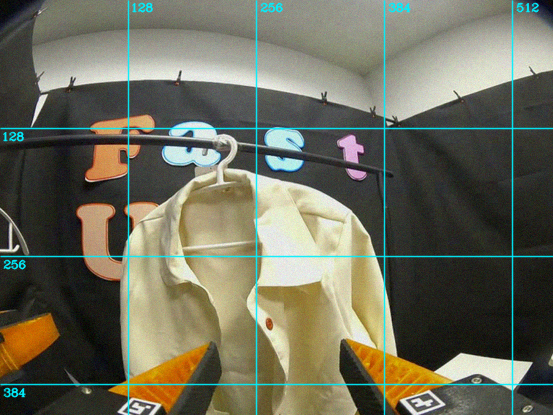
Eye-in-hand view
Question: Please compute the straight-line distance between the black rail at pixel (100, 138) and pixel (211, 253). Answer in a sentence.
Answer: As the crow flies, the black rail at pixel (100, 138) to pixel (211, 253) is 27.6 cm.

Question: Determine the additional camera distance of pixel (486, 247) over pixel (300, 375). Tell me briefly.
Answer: Relative to pixel (300, 375), pixel (486, 247) is further back by 66.1 cm.

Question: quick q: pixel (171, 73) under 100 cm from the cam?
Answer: Nope

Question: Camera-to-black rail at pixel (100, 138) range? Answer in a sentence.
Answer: The black rail at pixel (100, 138) has a depth from the camera of 31.1 cm.

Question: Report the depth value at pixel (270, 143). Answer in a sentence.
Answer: In this image, the depth of pixel (270, 143) is roughly 111.6 cm.

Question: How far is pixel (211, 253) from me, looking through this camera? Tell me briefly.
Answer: Pixel (211, 253) appears at a camera distance of 36.4 cm.

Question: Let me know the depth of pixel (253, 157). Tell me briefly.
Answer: The camera sees pixel (253, 157) at a depth of 106.7 cm.

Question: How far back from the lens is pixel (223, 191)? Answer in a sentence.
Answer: From where the picture was taken, pixel (223, 191) is about 39.2 cm away.

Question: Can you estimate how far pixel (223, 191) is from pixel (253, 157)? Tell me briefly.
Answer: The distance separating pixel (253, 157) and pixel (223, 191) is roughly 71.0 cm.

